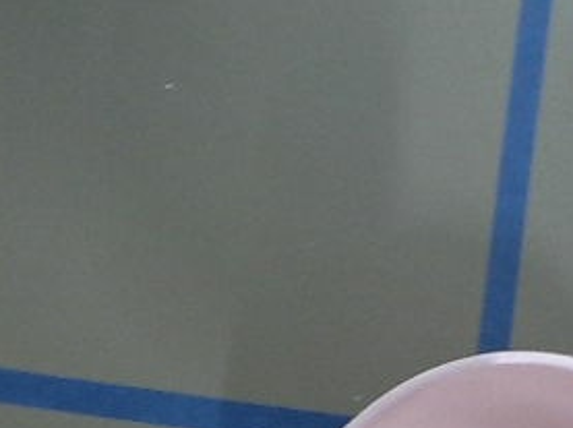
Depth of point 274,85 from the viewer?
Around 11.8 in.
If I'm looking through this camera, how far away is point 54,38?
Roughly 12.0 in.
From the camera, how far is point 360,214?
I'd say 11.7 in.
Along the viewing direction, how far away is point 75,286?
It's roughly 11.9 in from the lens.
